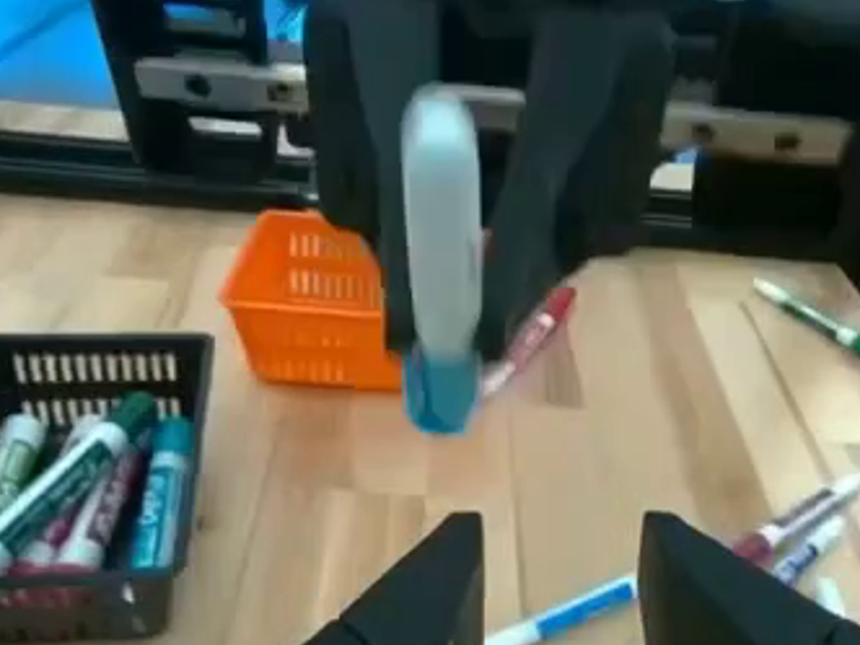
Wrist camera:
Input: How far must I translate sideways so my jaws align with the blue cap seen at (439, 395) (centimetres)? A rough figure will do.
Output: left by 2
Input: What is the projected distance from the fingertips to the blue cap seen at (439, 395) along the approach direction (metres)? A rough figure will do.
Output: 0.05
